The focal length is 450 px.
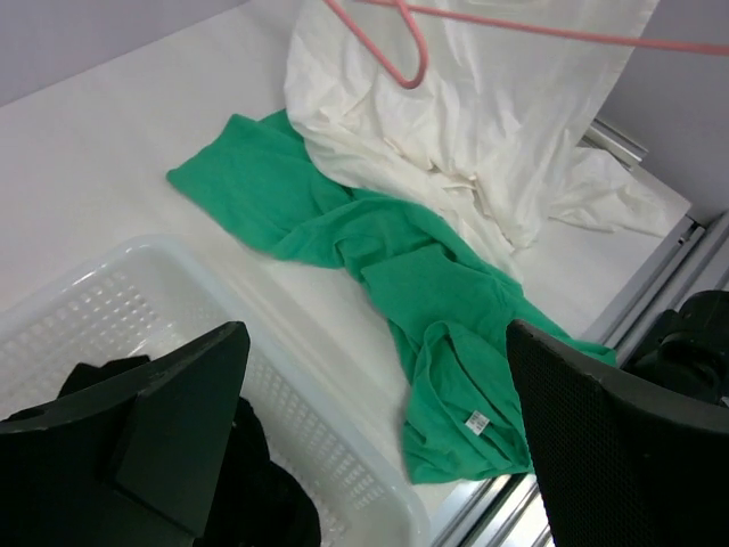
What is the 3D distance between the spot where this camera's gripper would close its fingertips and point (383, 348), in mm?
326

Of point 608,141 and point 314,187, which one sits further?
point 608,141

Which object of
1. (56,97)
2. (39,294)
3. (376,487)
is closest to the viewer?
(376,487)

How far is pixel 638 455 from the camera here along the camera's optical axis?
7.4cm

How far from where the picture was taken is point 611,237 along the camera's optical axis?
568 millimetres

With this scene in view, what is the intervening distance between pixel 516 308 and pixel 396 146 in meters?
0.237

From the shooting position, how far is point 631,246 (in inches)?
22.22

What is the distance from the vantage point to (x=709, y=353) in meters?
0.353

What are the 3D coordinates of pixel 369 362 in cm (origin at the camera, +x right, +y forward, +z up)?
(-0.1, 46.2, -9.2)

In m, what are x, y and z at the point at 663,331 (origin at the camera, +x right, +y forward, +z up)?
(0.331, 0.498, -0.064)

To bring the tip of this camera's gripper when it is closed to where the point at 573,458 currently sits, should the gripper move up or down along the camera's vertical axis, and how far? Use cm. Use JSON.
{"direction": "down", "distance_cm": 2.2}

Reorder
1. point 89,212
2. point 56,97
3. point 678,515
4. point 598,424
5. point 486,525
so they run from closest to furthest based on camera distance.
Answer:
point 678,515
point 598,424
point 486,525
point 89,212
point 56,97

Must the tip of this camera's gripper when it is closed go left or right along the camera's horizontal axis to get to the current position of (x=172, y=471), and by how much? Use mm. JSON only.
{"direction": "left", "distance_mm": 44}

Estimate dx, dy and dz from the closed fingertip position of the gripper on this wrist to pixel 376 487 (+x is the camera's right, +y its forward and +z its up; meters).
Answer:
(0.003, 0.178, -0.138)

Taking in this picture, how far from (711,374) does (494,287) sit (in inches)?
7.54

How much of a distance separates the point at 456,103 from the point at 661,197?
32.4 centimetres

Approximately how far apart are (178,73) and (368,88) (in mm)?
277

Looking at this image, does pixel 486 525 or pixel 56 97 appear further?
pixel 56 97

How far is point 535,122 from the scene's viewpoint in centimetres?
49.1

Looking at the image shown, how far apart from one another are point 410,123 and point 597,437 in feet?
1.655

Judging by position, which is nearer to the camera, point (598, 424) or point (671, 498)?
point (671, 498)

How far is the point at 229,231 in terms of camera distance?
1.685 ft

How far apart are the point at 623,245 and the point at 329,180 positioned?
381mm

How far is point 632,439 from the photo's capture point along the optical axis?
0.075 m

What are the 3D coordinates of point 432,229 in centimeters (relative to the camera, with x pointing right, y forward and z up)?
(6.3, 45.7, 4.6)

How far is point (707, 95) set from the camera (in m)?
0.537

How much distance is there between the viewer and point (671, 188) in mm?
624
